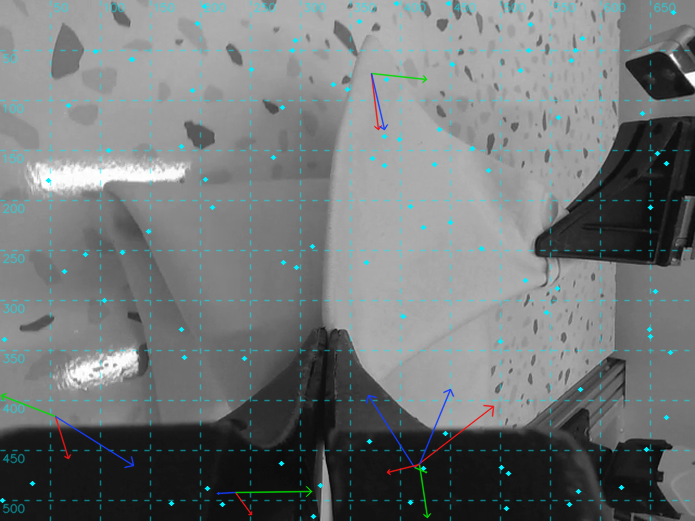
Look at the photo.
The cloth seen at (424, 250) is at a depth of 24.7 cm.
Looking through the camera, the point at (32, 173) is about 20.3 cm away.
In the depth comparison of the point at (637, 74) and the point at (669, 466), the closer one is the point at (637, 74).
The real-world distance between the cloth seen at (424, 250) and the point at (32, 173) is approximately 20.5 cm.
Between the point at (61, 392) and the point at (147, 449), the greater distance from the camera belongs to the point at (61, 392).
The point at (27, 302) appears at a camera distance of 20.6 cm.
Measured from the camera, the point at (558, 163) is 58.7 cm away.
